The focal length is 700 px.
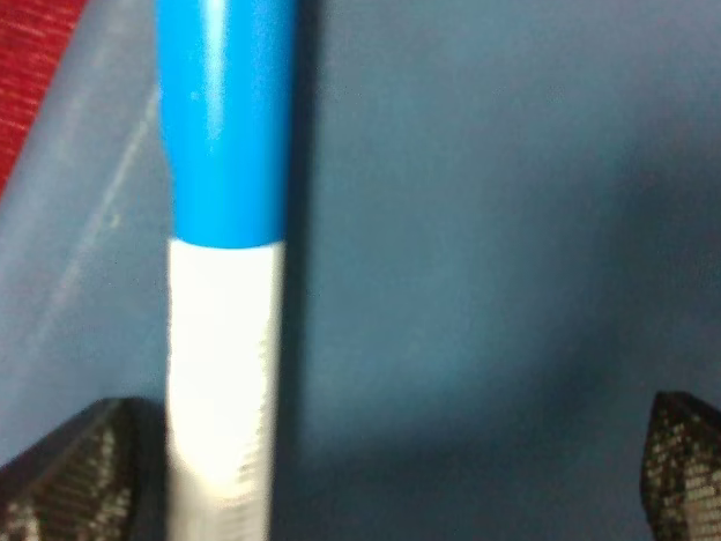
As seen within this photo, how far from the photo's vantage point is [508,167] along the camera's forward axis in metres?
0.116

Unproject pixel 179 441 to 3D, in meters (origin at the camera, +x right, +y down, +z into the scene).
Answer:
(-0.028, 0.026, 0.110)

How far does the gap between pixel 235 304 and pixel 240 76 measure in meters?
0.031

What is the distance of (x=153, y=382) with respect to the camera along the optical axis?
0.119 m

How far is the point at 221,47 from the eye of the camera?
88mm

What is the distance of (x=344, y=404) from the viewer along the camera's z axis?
12.6cm

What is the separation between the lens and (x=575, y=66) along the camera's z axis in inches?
4.43

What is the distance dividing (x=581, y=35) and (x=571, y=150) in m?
0.018

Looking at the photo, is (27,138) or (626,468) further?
(626,468)

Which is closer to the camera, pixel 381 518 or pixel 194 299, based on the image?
pixel 194 299

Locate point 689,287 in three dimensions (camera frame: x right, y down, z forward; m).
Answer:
(0.060, 0.003, 0.129)

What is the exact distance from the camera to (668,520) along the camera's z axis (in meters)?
0.116

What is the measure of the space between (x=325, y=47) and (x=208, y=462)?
6.5 cm

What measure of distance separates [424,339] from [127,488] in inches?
2.15

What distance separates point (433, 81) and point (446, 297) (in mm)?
36

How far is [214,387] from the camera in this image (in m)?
0.104

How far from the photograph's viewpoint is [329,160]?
4.38 inches

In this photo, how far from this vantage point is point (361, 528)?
13.4 cm

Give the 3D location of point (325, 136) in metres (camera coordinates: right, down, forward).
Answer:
(-0.006, -0.021, 0.110)

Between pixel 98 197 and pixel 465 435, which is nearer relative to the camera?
pixel 98 197

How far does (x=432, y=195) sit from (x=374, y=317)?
0.076 ft
